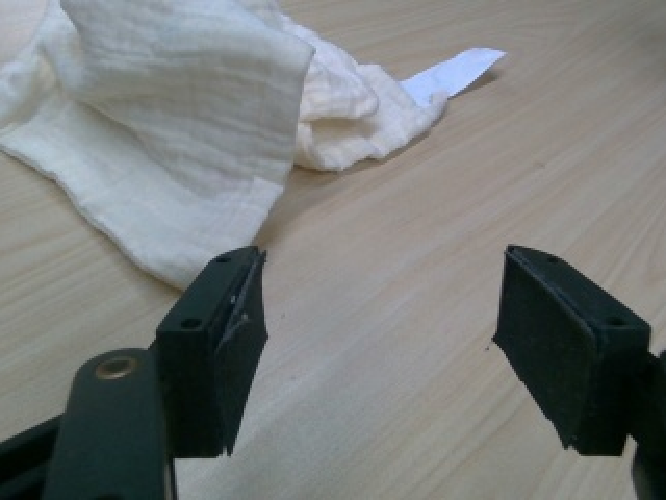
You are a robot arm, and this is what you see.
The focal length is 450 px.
Question: Which one's further back, the spot at <17, 55> or the spot at <367, 353>?
Answer: the spot at <17, 55>

Question: Depth of the spot at <562, 463> from the viewer in centimeters? Don't use digits.
Answer: fifteen centimetres

Question: Looking at this photo, is the spot at <282, 436> or the spot at <600, 265> farther from where the picture was taken?
Answer: the spot at <600, 265>

Question: Please determine how far apart the spot at <115, 90> and the spot at <282, 436> are. In centimeters, please. Don't use digits.
Answer: fifteen centimetres

Question: I'd like the distance from the camera to the spot at <408, 255>. In centimeters, please. Don't use digits.
Answer: twenty centimetres

Question: So how far away from us is the spot at <115, 90> in this picture in centimeters? Don't use digits.
Answer: eighteen centimetres

